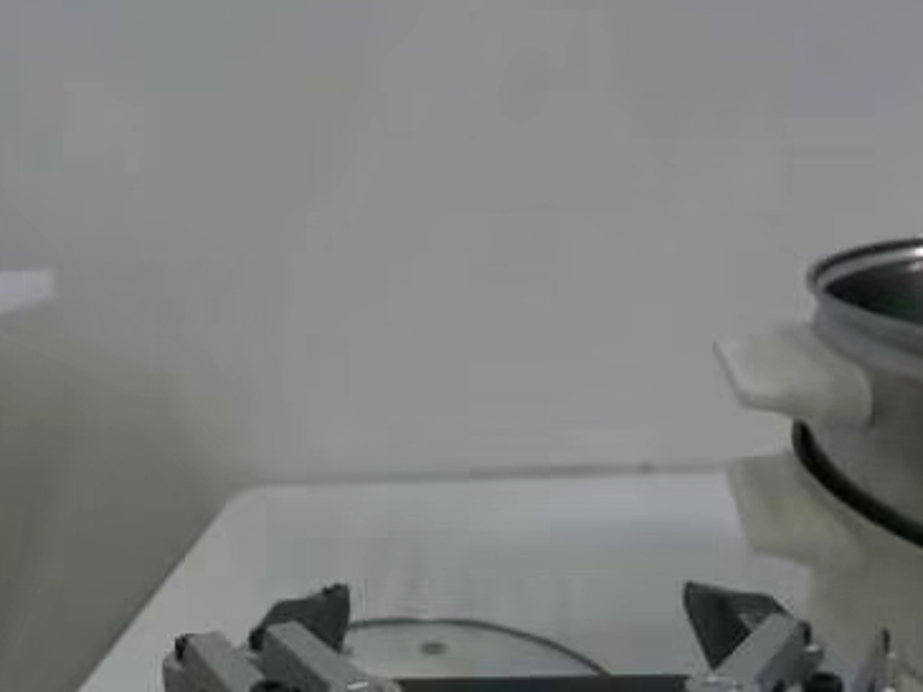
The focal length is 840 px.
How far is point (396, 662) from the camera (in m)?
0.463
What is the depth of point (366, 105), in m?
0.641
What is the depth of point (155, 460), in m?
0.747
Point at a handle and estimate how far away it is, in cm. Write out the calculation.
Location: (792, 376)
Edges: (727, 368), (866, 378)
Span in the image = sqrt((866 - 727)^2 + (378 - 368)^2) = 139 px
True span: about 5.2 cm
Depth = focal length * true span / span in the image = 840 * 5.2 / 139 = 31.4 cm
